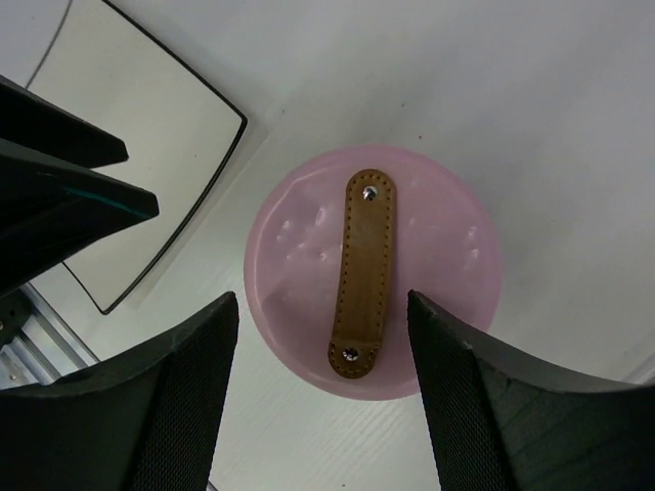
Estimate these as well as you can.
Q1. Not the length, the width: how wide is the brown strap?
A1. 1.8 centimetres

Q2. Camera-to-brown strap range?
A2. 15.5 centimetres

Q3. What would a ruler say the brown strap is, lengthwise?
A3. 8.2 centimetres

Q4. Tell me the distance between the camera and the pink lid.
A4. 15.2 centimetres

